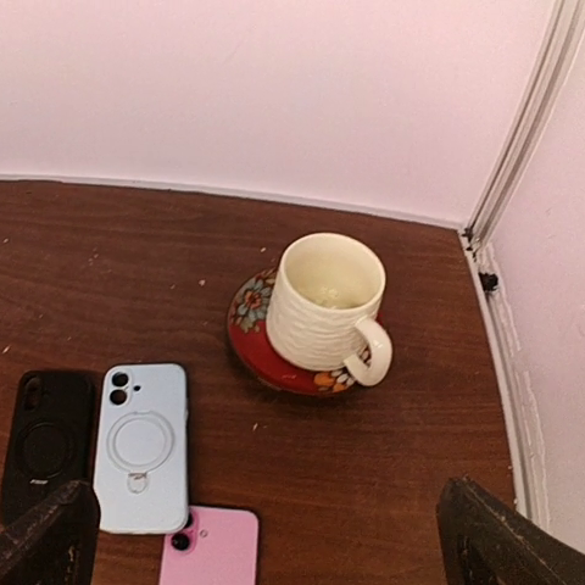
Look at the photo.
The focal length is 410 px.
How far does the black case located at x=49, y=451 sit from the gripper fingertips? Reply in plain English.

Distance from the fingertips to the black case: 11.2 inches.

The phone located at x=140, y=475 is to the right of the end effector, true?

no

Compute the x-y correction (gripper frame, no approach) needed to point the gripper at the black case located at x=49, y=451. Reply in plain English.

The in-plane displacement from the gripper axis to the black case located at x=49, y=451 amounts to 7.1 inches left and 6.2 inches down.

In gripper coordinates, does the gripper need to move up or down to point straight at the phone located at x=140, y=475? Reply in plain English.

To aim directly at the phone located at x=140, y=475, the end effector must shift, in its own frame, down.

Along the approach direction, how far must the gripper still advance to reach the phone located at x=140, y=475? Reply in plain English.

Counting only the direction the gripper points, the phone located at x=140, y=475 is ahead of the jaw tips by 5.7 inches.

